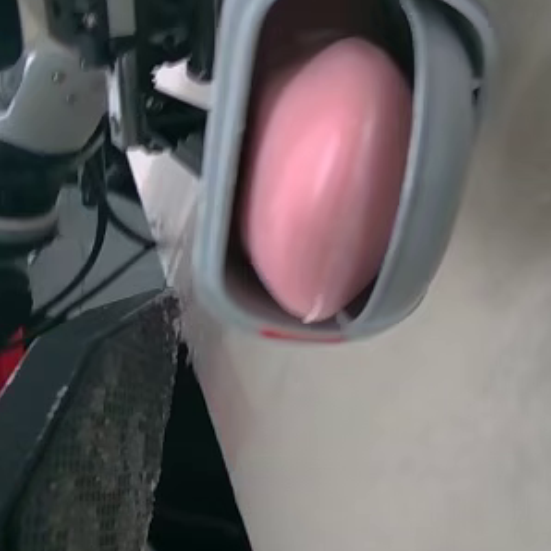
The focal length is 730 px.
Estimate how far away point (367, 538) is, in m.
0.207
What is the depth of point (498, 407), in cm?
16.7
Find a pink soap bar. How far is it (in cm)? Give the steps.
Location: (330, 115)
Edges: (303, 320), (341, 41)
Size in the image = √((341 - 303)² + (320 - 41)²) = 282 px
Real size ≈ 4.2 cm
Distance from the camera = focal length · real size / size in the image = 730 · 4.2 / 282 = 10.9 cm
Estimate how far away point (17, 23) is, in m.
0.188
